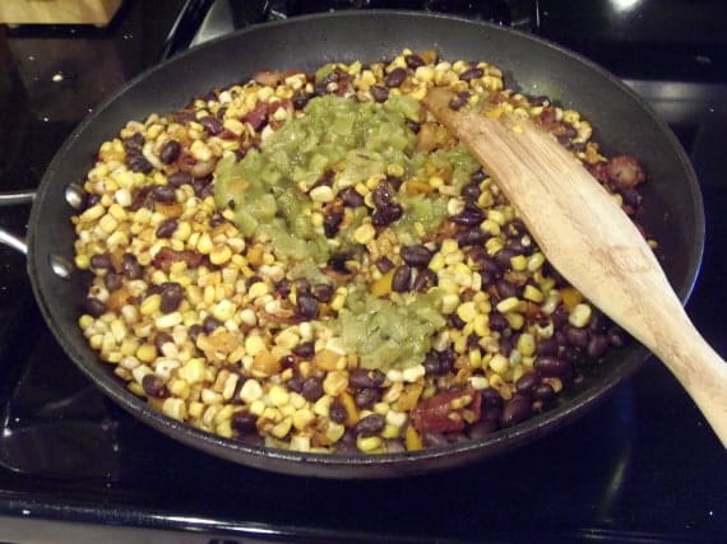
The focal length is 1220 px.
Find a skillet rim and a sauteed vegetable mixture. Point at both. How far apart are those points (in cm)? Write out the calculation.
Skillet rim: pixel (345, 459), depth ≈ 45.8 cm
Sauteed vegetable mixture: pixel (333, 264), depth ≈ 55.7 cm
Difference across the image ≈ 7.4 cm
Depth difference = 55.7 - 45.8 = 9.9 cm
Distance = sqrt(difference across the image^2 + depth difference^2) = sqrt(7.4^2 + 9.9^2) = 12.4 cm
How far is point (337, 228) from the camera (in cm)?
56.6
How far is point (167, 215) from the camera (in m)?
0.580
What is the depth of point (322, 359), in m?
0.516
